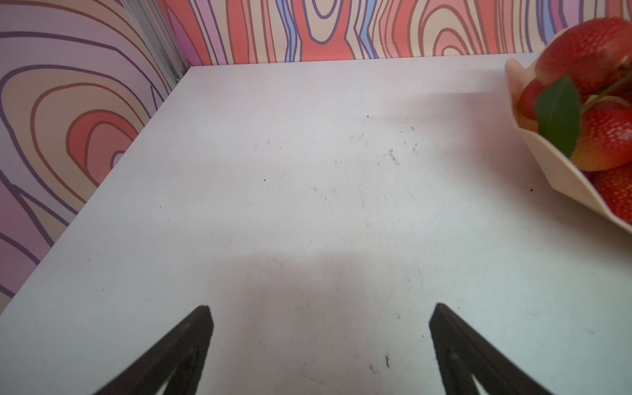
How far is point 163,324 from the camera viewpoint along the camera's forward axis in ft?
0.505

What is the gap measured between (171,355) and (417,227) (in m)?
0.173

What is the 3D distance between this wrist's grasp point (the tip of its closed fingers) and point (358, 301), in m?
0.070

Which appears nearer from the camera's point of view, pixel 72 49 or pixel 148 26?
pixel 72 49

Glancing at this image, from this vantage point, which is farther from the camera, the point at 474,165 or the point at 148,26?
the point at 148,26

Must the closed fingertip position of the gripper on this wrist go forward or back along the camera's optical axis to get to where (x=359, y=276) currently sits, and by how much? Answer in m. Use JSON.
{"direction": "forward", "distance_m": 0.070}

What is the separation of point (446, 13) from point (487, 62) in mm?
95

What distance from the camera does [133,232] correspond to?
0.199 meters

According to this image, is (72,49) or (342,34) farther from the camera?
(342,34)

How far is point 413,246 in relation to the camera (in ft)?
0.571

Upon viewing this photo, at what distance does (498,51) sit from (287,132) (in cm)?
38.8

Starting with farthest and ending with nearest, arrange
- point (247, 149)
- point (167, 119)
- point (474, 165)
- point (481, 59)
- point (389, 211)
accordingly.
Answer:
point (481, 59)
point (167, 119)
point (247, 149)
point (474, 165)
point (389, 211)

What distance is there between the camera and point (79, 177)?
270 mm

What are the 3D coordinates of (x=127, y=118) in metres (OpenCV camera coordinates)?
(-0.285, -0.106, 0.330)

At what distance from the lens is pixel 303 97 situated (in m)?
0.305

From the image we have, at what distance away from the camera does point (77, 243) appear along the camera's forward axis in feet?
0.642

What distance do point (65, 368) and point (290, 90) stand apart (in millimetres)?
326

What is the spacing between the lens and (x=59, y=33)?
24.8 cm

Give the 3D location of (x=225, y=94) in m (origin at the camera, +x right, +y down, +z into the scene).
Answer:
(-0.133, -0.135, 0.321)

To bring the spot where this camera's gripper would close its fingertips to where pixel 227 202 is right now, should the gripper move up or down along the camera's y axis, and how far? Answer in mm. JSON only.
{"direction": "up", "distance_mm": 43}

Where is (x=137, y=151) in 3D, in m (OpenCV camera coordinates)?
(-0.213, -0.047, 0.261)

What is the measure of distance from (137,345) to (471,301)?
22.7 centimetres

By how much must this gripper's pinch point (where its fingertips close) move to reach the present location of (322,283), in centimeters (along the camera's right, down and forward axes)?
(0.4, 1.1, 6.9)

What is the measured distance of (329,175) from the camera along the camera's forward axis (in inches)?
8.71

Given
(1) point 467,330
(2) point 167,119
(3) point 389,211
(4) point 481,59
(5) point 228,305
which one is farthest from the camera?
(4) point 481,59

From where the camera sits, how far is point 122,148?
324 mm

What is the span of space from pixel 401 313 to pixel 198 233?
0.564 ft
